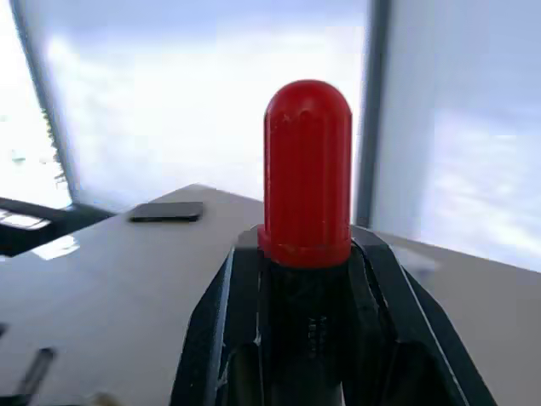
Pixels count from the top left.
[request] I'd like to know the distance between point 299,261 and the red-capped marker at 307,182.
[reply] 1.6 centimetres
[request] I'd like to know the distance between point 364,283 and point 321,305.
[reply] 1.0 centimetres
[request] I'd like to know the distance between point 289,31 and point 336,284.
[reply] 84.6 centimetres
[request] I'd like to know the distance between point 349,285 and point 82,238.
[reply] 73.9 centimetres
[request] Is the red-capped marker at 307,182 less than 20 centimetres from the camera? Return a boolean.
[reply] True
[request] Pick the nearer of point 289,31 and point 336,284.
[reply] Point 336,284
[request] In terms of distance to the camera, which is greater: point 299,261 or point 82,238?
[reply] Point 82,238
[request] Compute the depth of point 321,305 in camera coordinates.
[reply] 6.9 centimetres
